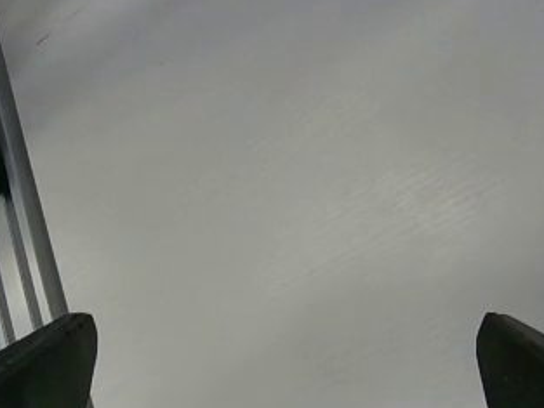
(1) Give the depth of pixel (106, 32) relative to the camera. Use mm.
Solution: ~492 millimeters.
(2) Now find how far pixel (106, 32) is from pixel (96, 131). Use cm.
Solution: ~7.3 centimeters.
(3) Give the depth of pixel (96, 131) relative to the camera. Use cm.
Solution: ~47.8 centimeters.
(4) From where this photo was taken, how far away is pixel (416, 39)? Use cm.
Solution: ~36.4 centimeters.
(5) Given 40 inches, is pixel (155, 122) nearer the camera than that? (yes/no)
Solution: Yes.
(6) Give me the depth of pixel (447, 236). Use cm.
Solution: ~33.4 centimeters.
